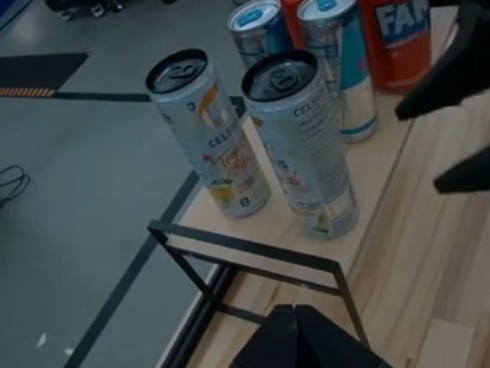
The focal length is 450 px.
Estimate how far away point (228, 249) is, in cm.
40.4
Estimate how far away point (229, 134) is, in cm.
37.8
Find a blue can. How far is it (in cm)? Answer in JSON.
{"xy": [257, 24], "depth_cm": 39.9}
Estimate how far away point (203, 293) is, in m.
0.55
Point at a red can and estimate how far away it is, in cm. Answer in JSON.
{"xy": [393, 60], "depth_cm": 44.7}
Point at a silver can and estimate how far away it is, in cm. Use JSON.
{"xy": [189, 97], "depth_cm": 34.0}
